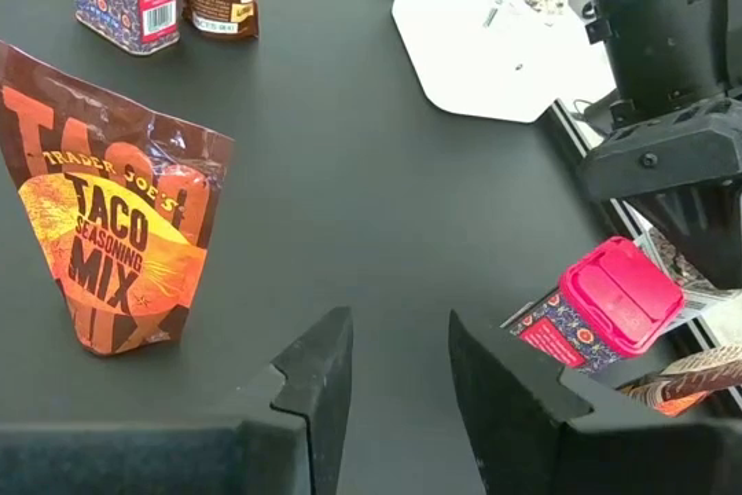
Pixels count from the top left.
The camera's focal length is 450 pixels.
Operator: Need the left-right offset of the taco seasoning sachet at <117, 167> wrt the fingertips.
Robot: Left by 9.0 cm
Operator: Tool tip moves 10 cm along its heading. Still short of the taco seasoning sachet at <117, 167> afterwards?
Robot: No
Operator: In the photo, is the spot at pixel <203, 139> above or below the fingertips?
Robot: Above
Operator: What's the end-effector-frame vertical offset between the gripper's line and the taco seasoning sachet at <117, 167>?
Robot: Up by 3.0 cm
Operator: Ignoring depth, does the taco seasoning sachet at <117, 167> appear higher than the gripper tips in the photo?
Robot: Yes
